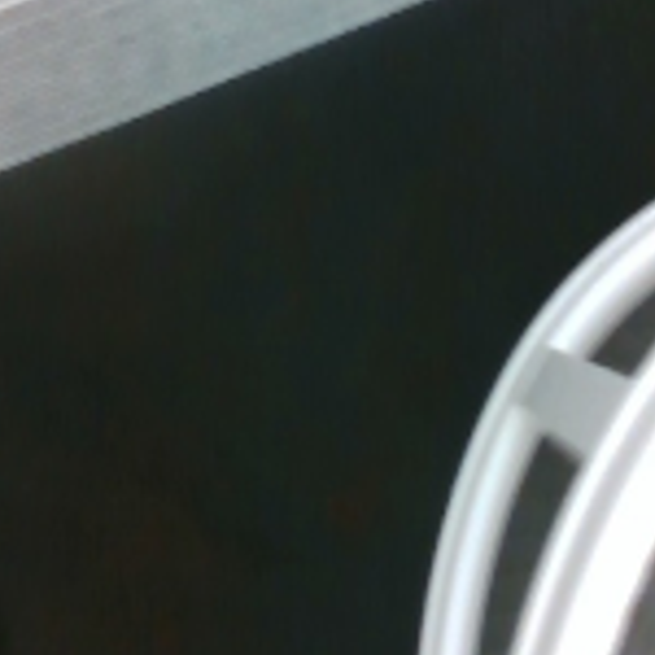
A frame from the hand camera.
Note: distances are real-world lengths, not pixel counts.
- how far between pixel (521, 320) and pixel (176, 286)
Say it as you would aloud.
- Fourteen centimetres.
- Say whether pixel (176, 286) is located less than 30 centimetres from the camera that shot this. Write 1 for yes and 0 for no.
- 0
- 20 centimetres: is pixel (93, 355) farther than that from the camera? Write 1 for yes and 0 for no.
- 1
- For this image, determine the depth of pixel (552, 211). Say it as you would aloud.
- Forty-four centimetres.
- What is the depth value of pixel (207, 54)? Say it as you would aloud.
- Forty-three centimetres.
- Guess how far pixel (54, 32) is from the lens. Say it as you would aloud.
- Forty-three centimetres.
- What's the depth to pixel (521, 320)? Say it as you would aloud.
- Forty-four centimetres.
